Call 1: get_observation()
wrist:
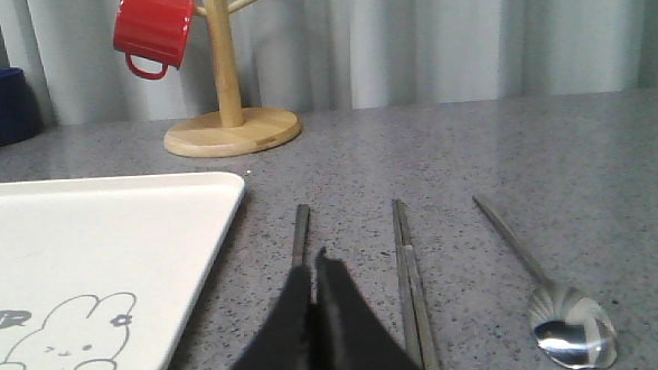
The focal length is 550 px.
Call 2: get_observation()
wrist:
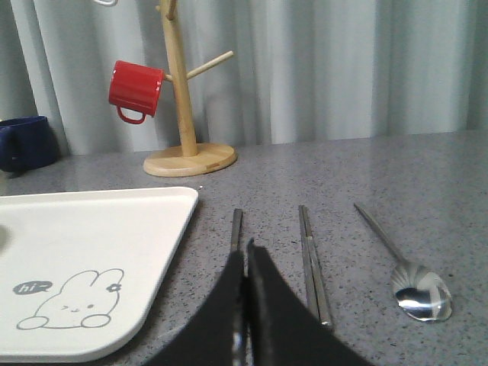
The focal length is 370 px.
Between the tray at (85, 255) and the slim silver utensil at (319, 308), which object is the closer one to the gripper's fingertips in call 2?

slim silver utensil

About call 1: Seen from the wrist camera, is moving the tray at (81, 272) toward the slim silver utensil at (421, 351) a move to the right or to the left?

right

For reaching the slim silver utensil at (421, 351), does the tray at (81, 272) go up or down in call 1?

down

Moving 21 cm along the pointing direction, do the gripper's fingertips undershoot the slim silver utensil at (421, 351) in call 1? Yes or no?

no

